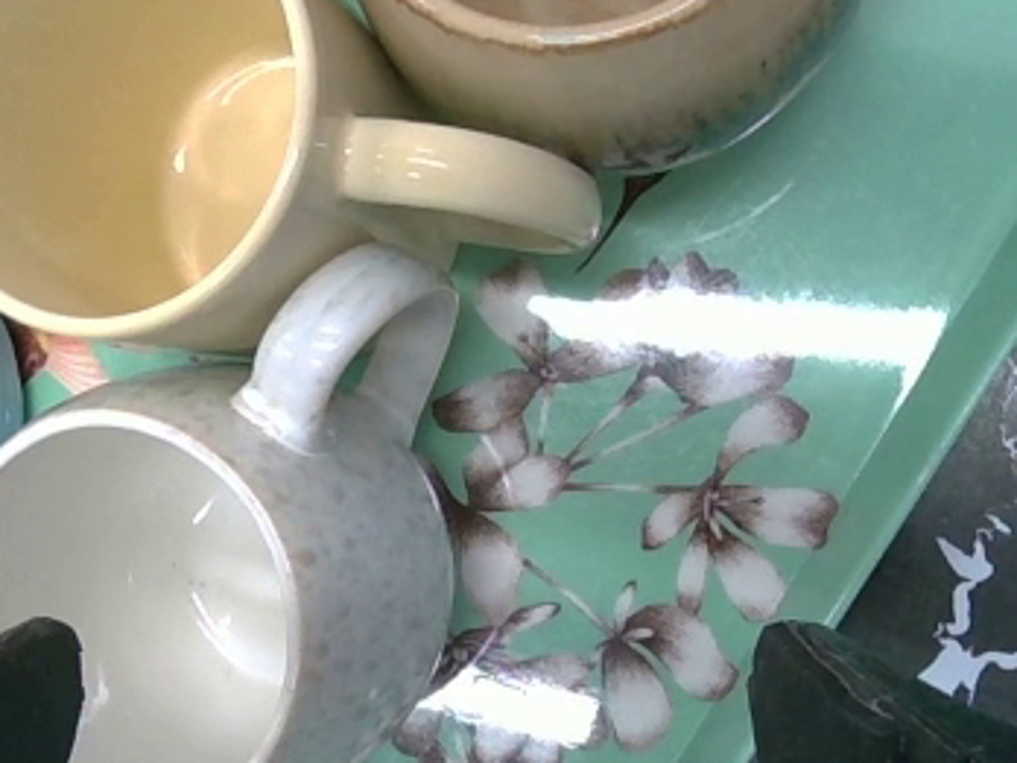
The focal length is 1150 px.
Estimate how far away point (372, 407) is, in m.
0.25
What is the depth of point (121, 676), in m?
0.26
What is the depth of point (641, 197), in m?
0.27
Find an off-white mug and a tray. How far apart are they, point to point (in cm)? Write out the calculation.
Off-white mug: pixel (170, 513), depth ~ 27.3 cm
Tray: pixel (878, 238), depth ~ 25.3 cm
Difference in the image plane ~ 17.2 cm
Depth difference = 27.3 - 25.3 = 2.0 cm
Straight-line distance = sqrt(difference in the image plane**2 + depth difference**2) = sqrt(17.2**2 + 2.0**2) = 17.3 cm
